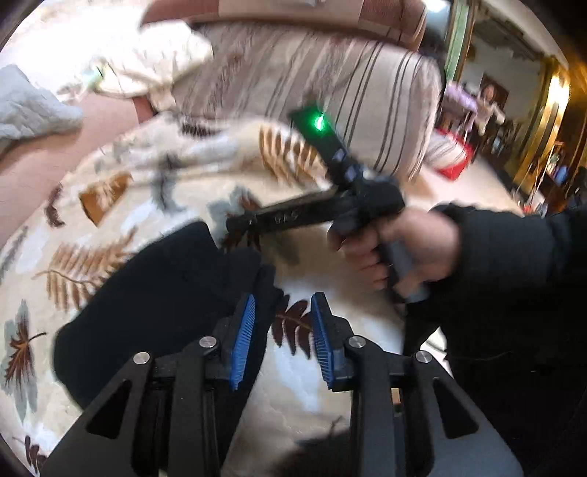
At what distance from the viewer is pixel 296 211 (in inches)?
6.77

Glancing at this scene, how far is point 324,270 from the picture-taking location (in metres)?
0.26

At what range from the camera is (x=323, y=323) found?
0.09 m

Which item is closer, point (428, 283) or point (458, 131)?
point (428, 283)

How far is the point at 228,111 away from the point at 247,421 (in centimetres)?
60.4

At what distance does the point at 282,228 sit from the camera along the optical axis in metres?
0.18

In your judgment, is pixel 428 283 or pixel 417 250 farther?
pixel 428 283

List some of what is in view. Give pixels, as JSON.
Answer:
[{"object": "pants", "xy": [158, 294]}]

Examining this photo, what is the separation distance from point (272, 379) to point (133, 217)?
28.3 centimetres

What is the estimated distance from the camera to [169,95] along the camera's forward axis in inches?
20.38

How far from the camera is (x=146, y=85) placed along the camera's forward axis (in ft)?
1.47

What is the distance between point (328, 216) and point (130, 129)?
25.08 inches

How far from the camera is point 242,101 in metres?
0.48

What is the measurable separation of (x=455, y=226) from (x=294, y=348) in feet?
0.63

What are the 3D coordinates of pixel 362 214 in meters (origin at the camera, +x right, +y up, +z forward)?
(0.064, 0.020, 0.172)

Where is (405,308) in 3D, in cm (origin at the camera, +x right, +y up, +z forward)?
(14.8, -8.3, 23.5)

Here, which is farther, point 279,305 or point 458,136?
point 458,136

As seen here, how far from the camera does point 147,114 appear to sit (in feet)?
1.71
